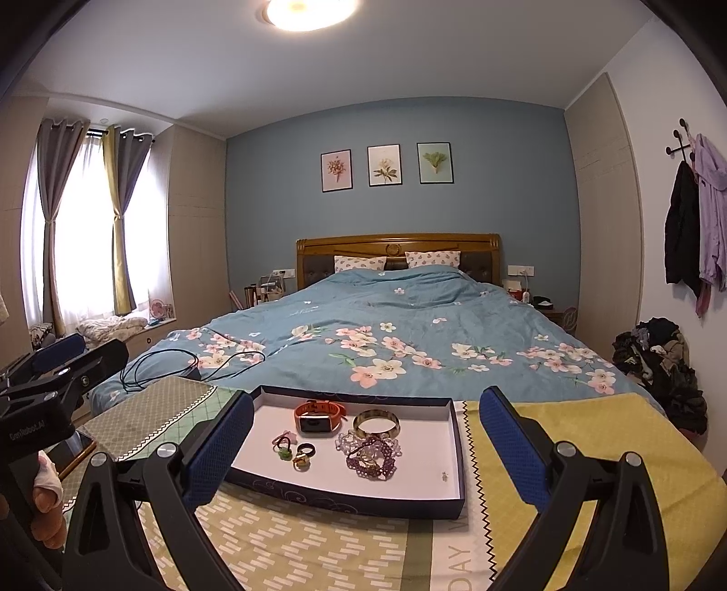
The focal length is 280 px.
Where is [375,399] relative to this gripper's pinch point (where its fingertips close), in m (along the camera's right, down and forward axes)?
(0.014, 0.084, 0.257)

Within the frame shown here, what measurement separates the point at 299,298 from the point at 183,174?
183.7cm

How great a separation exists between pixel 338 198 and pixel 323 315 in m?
1.657

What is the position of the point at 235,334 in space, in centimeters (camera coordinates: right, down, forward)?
(-57.4, 8.6, 114.5)

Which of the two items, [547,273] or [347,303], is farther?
[547,273]

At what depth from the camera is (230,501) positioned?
0.712 feet

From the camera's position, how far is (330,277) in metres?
2.164

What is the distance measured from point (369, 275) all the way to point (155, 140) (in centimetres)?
264.0

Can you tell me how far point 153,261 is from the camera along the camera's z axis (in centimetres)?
206.5

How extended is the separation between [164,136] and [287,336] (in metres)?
2.584

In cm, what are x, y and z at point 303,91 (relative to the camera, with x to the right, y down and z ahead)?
(-54.1, -195.5, 182.2)

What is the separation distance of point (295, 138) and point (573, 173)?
273.8 cm

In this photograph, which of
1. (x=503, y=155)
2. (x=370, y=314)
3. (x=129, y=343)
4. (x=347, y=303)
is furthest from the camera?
(x=503, y=155)

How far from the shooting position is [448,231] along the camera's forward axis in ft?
7.355

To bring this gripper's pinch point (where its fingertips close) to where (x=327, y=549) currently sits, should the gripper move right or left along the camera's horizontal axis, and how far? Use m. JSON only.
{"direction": "left", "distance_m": 0.033}

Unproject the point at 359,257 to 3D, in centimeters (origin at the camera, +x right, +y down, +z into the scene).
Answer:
(-4.5, -47.5, 228.2)

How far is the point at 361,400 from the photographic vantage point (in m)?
0.389

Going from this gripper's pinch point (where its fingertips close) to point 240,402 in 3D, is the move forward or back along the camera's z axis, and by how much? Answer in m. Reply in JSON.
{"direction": "back", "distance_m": 0.031}

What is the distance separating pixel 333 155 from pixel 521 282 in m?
2.074

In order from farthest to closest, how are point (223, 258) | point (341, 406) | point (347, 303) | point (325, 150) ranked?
point (223, 258) → point (325, 150) → point (347, 303) → point (341, 406)

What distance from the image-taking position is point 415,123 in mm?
2075

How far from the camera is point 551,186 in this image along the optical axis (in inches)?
74.99

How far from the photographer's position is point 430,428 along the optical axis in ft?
1.139

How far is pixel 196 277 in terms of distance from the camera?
7.786ft

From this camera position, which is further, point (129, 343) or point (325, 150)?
point (325, 150)

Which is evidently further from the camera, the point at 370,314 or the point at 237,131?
the point at 237,131

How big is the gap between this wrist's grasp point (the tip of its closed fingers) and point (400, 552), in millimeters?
168
